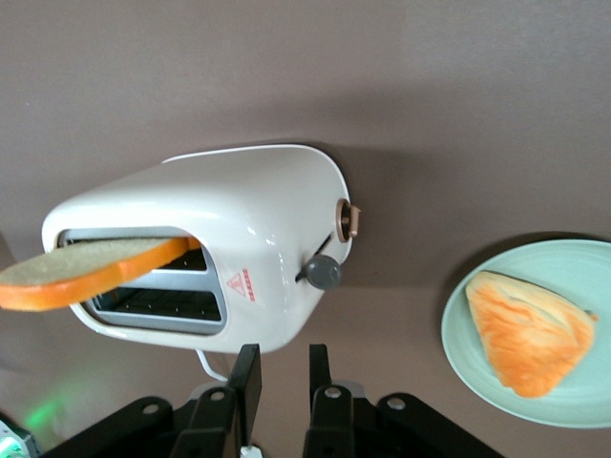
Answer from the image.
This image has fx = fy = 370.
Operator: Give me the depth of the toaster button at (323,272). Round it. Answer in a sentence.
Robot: That's 24 cm.
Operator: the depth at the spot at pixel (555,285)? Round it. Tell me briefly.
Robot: Close to 33 cm.
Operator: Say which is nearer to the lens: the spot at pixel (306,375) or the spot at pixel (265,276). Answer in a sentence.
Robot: The spot at pixel (265,276) sits closer.
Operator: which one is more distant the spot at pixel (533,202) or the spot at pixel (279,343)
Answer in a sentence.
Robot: The spot at pixel (533,202) is the farther one.
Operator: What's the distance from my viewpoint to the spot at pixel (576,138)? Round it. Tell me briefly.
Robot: Roughly 28 cm from the viewpoint.
